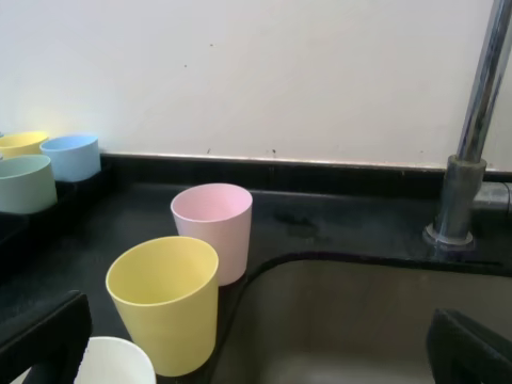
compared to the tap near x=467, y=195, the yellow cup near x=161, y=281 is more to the left in this shot.
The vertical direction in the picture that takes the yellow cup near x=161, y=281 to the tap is up.
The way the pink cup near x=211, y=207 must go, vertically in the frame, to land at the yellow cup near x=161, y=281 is down.
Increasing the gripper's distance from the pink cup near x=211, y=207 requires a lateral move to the right.
